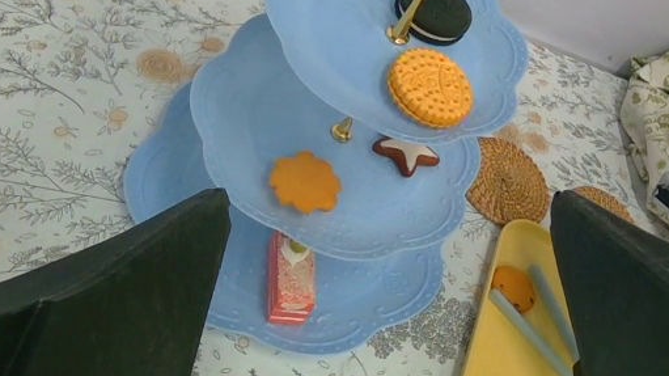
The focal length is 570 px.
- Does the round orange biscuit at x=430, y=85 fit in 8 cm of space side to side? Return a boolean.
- true
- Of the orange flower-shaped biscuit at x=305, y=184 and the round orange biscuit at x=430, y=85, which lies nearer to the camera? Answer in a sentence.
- The round orange biscuit is nearer the lens.
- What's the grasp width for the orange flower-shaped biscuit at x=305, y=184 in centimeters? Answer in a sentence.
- My estimate is 4.1 cm.
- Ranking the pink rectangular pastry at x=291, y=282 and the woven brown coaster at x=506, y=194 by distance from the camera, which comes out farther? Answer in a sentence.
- I think the woven brown coaster.
